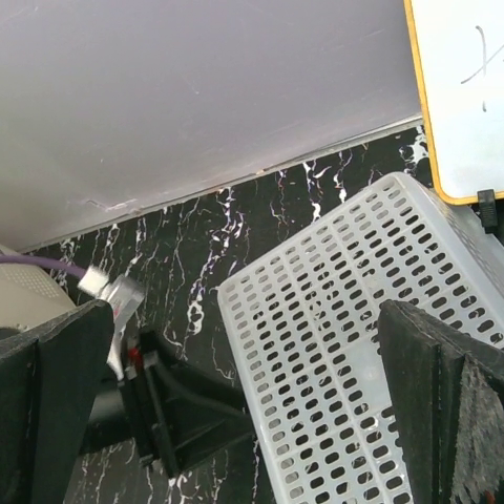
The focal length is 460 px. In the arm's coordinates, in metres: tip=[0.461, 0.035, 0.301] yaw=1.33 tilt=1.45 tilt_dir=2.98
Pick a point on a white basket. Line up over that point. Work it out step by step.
White basket: at (397, 247)
Where the gripper would land: (439, 437)
Gap right in the picture ≈ 0.017 m (measured parallel to the ground, though from here the point appears left of the landing spot)
Gap up in the picture ≈ 0.115 m
Picture right, in the arm's axes = (cos(yaw), sin(yaw)) = (cos(1.33), sin(1.33)) = (0.238, 0.971)
Picture up, in the arm's axes = (-sin(yaw), cos(yaw)) = (-0.971, 0.238)
Move = gap right × picture right + gap up × picture up = 0.017 × (0.238, 0.971) + 0.115 × (-0.971, 0.238) = (-0.108, 0.044) m
Target = tip + move = (0.461, 0.035) + (-0.108, 0.044) = (0.353, 0.079) m
Length of the move = √((-0.108)² + 0.044²) = 0.117 m
Lined up before moving (within 0.02 m)? 0.117 ≥ 0.02, so no
